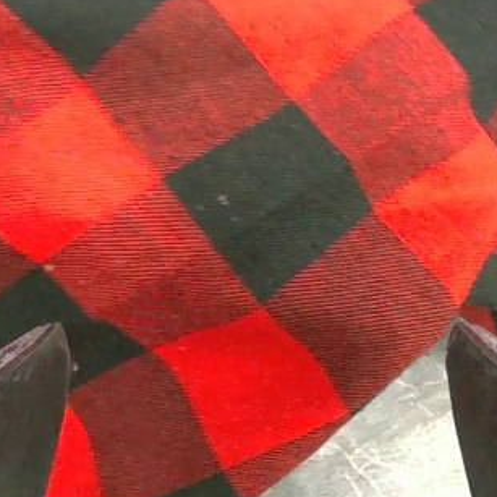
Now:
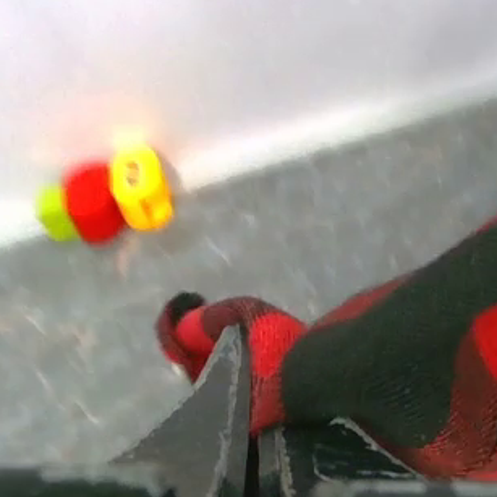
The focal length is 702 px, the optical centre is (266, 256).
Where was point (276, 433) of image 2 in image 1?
on the gripper
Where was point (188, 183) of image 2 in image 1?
out of view
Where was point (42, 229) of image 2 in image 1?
out of view
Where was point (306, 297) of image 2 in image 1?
out of view
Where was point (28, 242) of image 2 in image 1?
out of view
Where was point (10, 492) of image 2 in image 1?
on the gripper
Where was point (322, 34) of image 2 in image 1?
out of view
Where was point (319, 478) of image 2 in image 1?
on the gripper
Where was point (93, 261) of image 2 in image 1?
out of view
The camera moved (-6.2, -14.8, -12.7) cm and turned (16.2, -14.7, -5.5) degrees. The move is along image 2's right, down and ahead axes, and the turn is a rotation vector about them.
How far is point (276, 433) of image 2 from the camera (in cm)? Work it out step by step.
Match in image 1: it moves with the camera, so can't triangulate
Depth ≈ 9.0 cm
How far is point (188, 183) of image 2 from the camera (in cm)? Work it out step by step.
Match in image 1: out of view, so can't triangulate
Depth ≈ 57.3 cm
